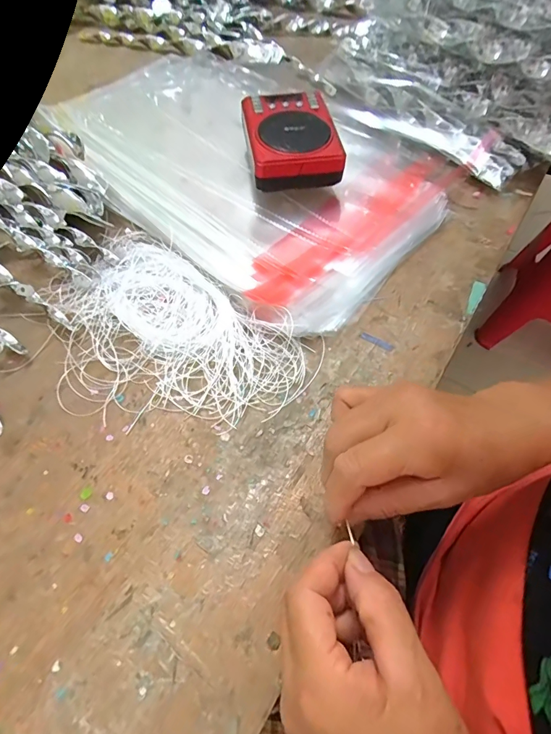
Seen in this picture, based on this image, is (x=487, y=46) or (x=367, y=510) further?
(x=487, y=46)

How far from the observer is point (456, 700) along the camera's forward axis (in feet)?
0.801

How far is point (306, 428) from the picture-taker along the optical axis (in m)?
0.305

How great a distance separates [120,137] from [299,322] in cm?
32.2

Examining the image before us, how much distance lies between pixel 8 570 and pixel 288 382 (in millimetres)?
227

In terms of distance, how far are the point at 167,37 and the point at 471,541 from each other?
769 millimetres

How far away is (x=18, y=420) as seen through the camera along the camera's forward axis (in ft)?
1.013

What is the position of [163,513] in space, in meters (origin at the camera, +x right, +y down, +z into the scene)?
(-0.077, 0.100, 0.274)

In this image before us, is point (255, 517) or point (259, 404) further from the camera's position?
point (259, 404)

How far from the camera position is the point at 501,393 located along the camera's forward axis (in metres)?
0.238

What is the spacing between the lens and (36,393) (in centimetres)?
32.0

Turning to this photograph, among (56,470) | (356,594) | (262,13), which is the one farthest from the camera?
(262,13)

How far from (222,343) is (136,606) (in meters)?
0.194

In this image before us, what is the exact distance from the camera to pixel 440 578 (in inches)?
11.59

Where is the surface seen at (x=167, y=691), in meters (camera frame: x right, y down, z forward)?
(-0.061, 0.183, 0.227)

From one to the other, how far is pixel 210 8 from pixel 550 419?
0.747 meters

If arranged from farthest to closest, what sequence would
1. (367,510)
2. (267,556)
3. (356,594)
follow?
(267,556) > (367,510) > (356,594)

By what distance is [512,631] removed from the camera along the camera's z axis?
0.243 metres

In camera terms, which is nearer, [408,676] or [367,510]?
[408,676]

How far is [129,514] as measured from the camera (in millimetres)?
275

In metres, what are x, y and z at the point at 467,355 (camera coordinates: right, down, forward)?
(0.568, -0.034, 1.187)

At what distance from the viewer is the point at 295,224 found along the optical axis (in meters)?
0.397

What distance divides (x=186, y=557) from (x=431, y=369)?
23.2cm
